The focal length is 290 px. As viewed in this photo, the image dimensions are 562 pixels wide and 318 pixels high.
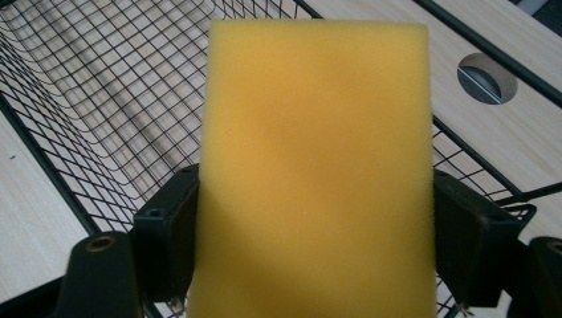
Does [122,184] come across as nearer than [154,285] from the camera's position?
No

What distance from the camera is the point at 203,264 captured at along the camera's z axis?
0.077 m

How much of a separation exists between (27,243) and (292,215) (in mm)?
204

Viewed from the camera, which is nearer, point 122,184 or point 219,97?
point 219,97

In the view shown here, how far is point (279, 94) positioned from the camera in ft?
0.262

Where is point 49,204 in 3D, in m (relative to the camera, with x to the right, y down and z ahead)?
(-0.157, 0.031, 0.194)

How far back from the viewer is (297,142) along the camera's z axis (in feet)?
0.259

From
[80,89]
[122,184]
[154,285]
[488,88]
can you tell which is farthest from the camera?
[488,88]

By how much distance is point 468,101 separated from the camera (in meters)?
0.230

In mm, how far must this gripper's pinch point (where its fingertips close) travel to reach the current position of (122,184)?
143

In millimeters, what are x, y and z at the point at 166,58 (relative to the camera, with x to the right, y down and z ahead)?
(-92, -81, 231)

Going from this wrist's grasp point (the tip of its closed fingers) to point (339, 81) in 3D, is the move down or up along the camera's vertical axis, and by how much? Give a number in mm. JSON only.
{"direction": "up", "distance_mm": 28}

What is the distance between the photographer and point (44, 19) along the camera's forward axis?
240mm

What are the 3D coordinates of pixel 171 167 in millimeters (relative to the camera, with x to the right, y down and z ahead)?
(-77, 6, 203)

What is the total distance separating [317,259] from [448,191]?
3.9cm

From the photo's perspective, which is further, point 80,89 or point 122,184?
point 80,89

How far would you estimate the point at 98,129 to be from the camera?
0.694ft

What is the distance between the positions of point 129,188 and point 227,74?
0.155 metres

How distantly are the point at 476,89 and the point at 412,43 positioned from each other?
0.226 metres

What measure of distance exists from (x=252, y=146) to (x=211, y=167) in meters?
0.013

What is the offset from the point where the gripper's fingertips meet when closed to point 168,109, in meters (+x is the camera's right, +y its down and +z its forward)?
(-0.093, -0.044, 0.104)

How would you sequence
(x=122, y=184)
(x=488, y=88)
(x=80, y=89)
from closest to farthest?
(x=122, y=184)
(x=80, y=89)
(x=488, y=88)

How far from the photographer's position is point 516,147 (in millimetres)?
220

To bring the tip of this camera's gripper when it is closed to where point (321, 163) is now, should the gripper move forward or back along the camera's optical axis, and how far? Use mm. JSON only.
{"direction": "back", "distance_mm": 34}

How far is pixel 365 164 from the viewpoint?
0.079m

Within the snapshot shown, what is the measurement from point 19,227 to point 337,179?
221mm

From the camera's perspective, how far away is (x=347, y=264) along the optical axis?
0.250ft
